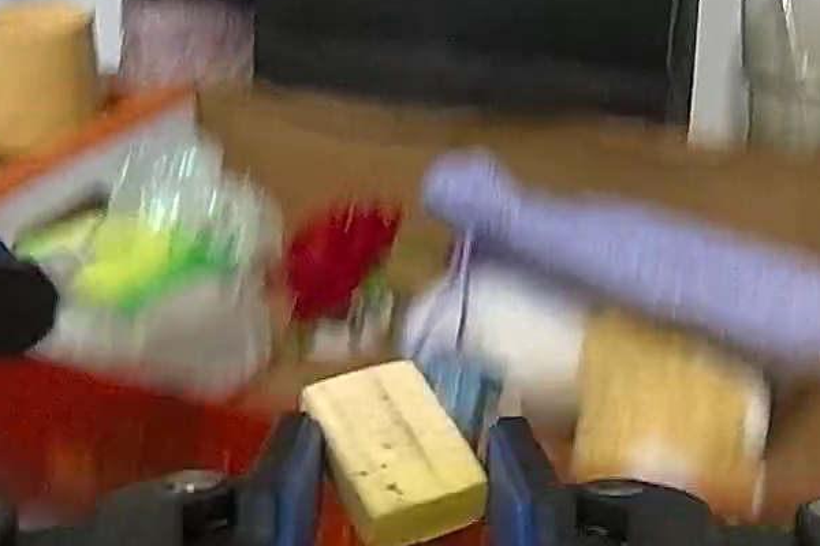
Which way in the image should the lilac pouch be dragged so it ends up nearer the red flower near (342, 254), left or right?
left
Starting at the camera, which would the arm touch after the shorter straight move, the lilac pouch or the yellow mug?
the lilac pouch
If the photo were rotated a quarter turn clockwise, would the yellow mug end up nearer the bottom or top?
top
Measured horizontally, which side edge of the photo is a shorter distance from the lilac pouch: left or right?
right
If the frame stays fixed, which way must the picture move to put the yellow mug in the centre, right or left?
right
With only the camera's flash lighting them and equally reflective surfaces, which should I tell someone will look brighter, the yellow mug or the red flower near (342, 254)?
the red flower
